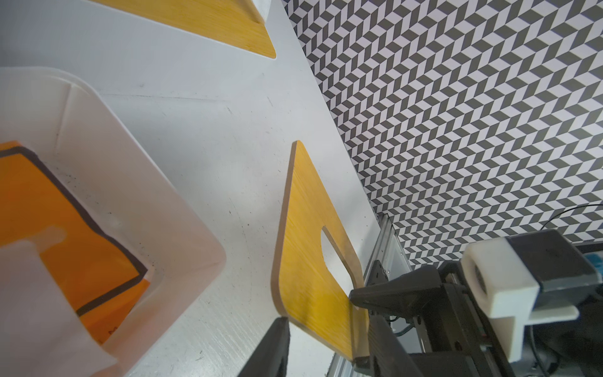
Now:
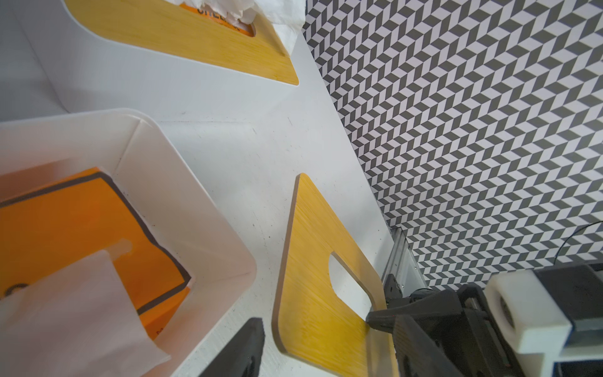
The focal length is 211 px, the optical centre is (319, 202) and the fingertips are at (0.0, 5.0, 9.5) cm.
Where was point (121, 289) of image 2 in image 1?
[52, 287]
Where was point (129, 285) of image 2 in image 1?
[64, 281]
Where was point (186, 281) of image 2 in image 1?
[141, 274]
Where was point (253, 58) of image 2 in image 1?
[220, 23]
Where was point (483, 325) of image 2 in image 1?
[462, 298]
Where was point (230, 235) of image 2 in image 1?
[193, 221]
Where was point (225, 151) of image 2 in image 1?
[195, 131]
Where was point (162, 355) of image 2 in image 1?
[109, 359]
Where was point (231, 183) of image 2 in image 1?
[203, 167]
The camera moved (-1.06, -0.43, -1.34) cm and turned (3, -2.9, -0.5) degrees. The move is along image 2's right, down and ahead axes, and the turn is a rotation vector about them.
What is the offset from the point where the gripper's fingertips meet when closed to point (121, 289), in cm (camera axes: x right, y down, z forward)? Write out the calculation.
Same point in image 1: (52, 287)
Lens distortion: small
Corrected for the turn = (52, 287) rotated by (-3, 2.9, 0.5) degrees = (72, 292)
Parallax in x = 72 - 121 = -49 px
Pixels from centre = 72 - 319 = -247 px
Depth = (focal length × move right - pixels from centre × move ahead) / parallax = (211 × (-1.06) - (-247) × (-1.34)) / (-49) = (-223.66 - 330.98) / (-49) = -554.64 / (-49) = 11.3 cm
Right of the camera ≈ -10.7 cm
Down from the camera ≈ 4.4 cm
From the fingertips = (right, down, depth) - fingertips = (-10.7, 4.4, 11.3) - (0.0, 5.0, 9.5) = (-10.7, -0.6, 1.8) cm
Between the fingers? no
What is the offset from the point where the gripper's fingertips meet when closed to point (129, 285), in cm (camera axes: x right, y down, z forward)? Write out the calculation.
Same point in image 1: (64, 281)
Lens distortion: small
Corrected for the turn = (64, 281) rotated by (-3, 2.9, 0.5) degrees = (83, 287)
Parallax in x = 83 - 129 = -46 px
Pixels from centre = 83 - 319 = -236 px
Depth = (focal length × move right - pixels from centre × move ahead) / parallax = (211 × (-1.06) - (-236) × (-1.34)) / (-46) = (-223.66 - 316.24) / (-46) = -539.9 / (-46) = 11.7 cm
Right of the camera ≈ -10.6 cm
Down from the camera ≈ 4.3 cm
From the fingertips = (right, down, depth) - fingertips = (-10.6, 4.3, 11.7) - (0.0, 5.0, 9.5) = (-10.6, -0.7, 2.2) cm
Between the fingers? no
